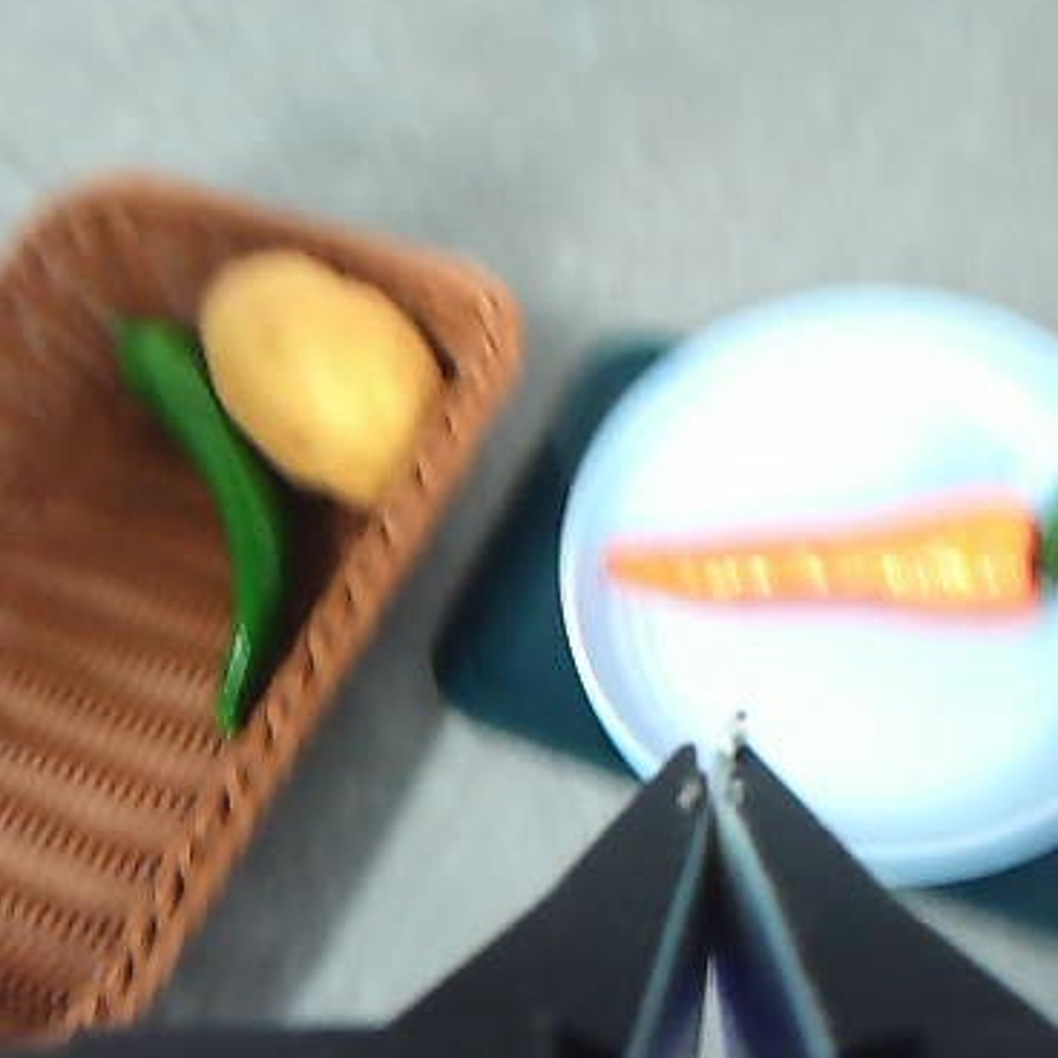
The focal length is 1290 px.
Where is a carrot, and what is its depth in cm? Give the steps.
Position in the image: (961, 559)
Opposite edges: (608, 556), (1036, 556)
Span in the image = 1036 - 608 = 428 px
Real span ≈ 13.3 cm
Depth = focal length · real span / span in the image = 1290 · 13.3 / 428 = 40.1 cm
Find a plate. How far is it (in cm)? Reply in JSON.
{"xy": [955, 746], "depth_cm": 39.3}
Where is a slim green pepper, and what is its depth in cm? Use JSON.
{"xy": [162, 360], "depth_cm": 45.2}
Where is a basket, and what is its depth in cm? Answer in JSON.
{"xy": [15, 806], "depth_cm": 40.7}
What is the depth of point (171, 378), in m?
0.447
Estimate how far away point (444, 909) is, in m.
0.391
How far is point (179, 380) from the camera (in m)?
0.446
